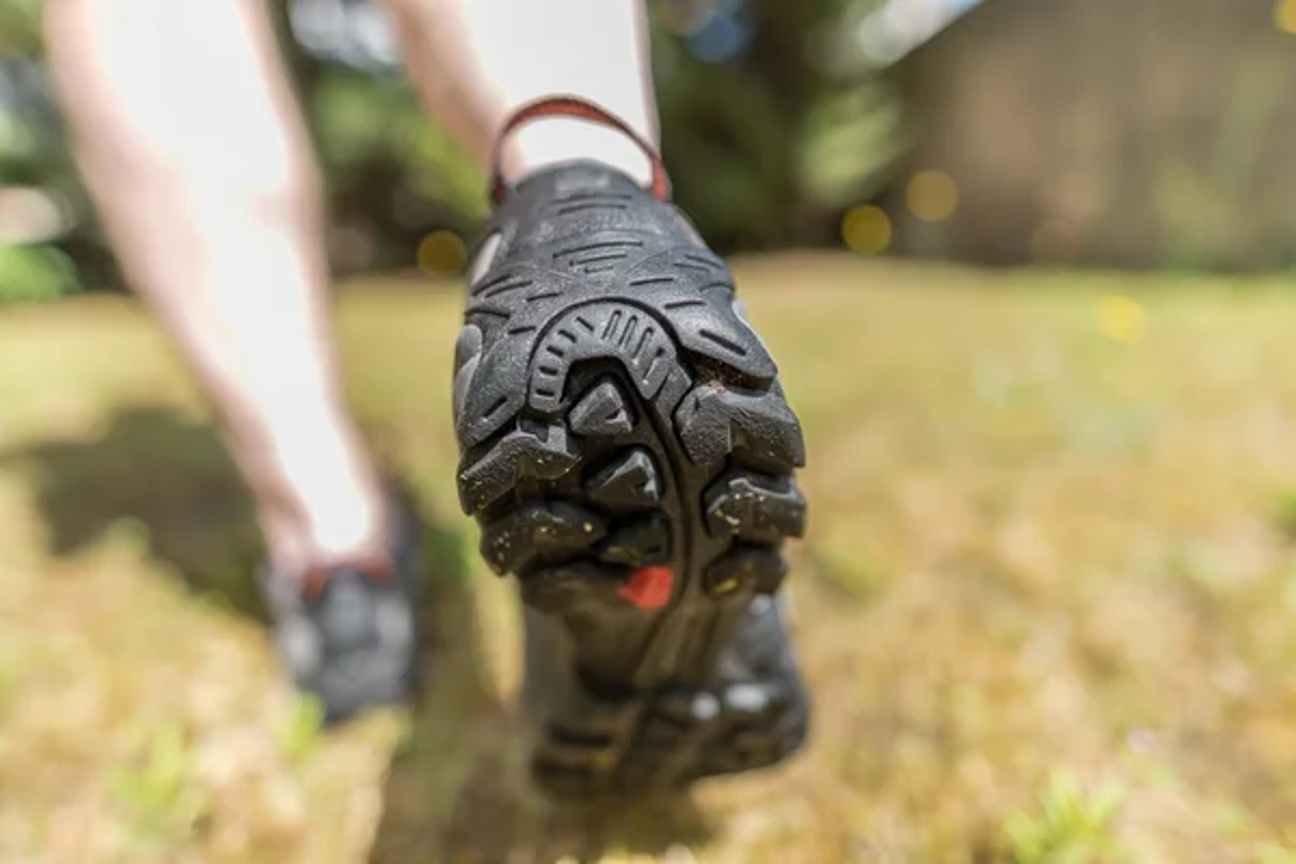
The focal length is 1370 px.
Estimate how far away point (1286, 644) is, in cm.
57.8
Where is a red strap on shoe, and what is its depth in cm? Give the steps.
Pixel: (582, 115)
Endpoints: (502, 128), (655, 147)
Size in pixels = sqrt((655 - 502)**2 + (147 - 128)**2) = 154 px
Actual size ~ 5.5 cm
Depth = focal length * actual size / size in pixels = 1370 * 5.5 / 154 = 48.9 cm
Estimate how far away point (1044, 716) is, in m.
0.554
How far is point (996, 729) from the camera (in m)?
0.548
